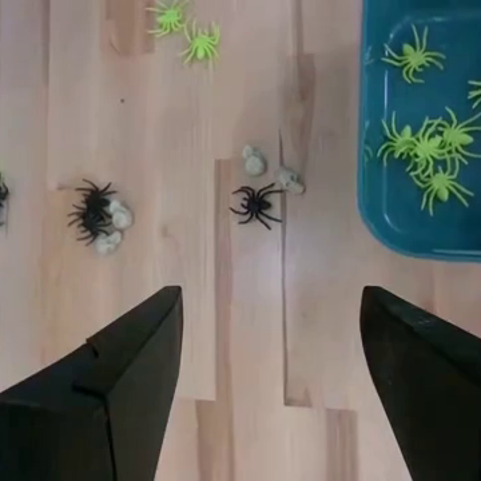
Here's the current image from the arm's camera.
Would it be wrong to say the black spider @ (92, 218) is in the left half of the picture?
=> No.
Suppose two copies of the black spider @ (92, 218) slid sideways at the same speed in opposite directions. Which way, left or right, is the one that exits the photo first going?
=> Left.
